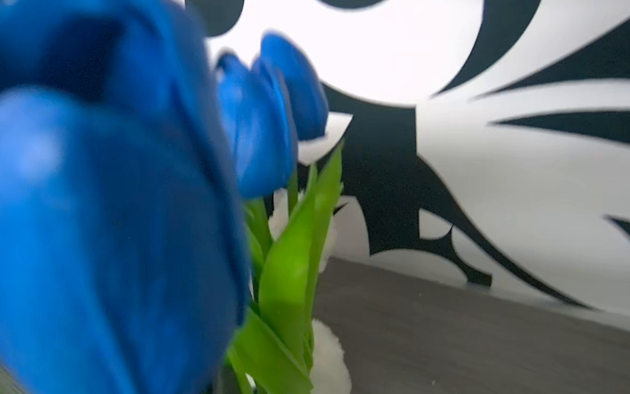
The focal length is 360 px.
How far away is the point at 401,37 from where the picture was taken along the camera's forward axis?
314 millimetres

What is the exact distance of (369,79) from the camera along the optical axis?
1.130ft

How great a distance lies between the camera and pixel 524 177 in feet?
1.162

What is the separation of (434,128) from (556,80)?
0.084 metres

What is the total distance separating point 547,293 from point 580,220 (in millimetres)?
86

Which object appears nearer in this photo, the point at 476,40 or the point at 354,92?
the point at 476,40

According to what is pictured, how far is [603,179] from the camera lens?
0.334m

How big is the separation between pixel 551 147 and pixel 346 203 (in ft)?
0.606

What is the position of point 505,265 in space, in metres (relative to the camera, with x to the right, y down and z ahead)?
(0.176, 0.061, 0.413)

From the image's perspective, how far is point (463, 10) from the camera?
0.290 metres

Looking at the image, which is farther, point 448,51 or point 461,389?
point 461,389

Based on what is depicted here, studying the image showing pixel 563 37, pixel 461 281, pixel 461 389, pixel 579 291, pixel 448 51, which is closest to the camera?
pixel 563 37

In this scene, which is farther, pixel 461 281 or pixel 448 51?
pixel 461 281

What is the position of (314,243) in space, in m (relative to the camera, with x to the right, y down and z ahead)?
(-0.002, 0.018, 0.154)

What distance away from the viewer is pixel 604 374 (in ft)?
1.150

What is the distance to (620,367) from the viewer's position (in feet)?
1.160

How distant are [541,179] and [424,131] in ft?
0.307

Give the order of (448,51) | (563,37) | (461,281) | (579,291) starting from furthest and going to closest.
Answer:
(461,281), (579,291), (448,51), (563,37)

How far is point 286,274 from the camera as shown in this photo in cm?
15.2

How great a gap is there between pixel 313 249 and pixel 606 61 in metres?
0.251

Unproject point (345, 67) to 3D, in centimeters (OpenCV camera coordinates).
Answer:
(2.5, -11.2, 34.4)

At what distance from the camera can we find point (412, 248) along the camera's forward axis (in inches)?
17.45

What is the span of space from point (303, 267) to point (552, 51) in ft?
0.808
